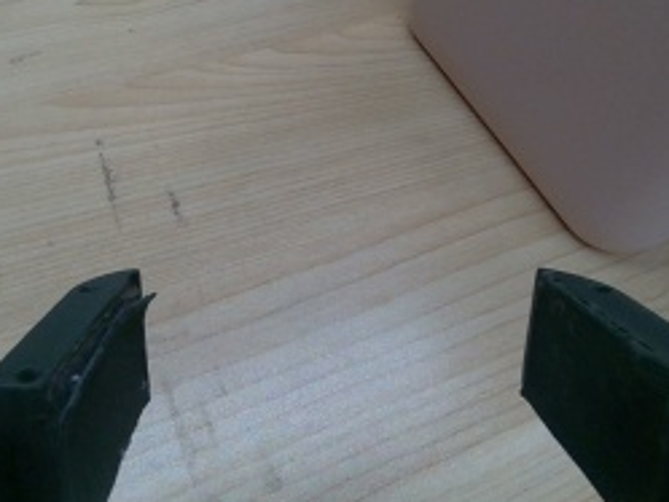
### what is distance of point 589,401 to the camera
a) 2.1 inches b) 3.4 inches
b

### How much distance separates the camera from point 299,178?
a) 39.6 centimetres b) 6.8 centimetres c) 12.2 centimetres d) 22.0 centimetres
d

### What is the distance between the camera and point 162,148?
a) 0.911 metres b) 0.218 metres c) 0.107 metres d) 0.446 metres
b

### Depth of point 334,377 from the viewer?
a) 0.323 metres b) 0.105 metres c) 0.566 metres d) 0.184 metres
d

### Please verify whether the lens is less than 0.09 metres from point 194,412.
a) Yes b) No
b

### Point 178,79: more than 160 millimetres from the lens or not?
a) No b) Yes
b

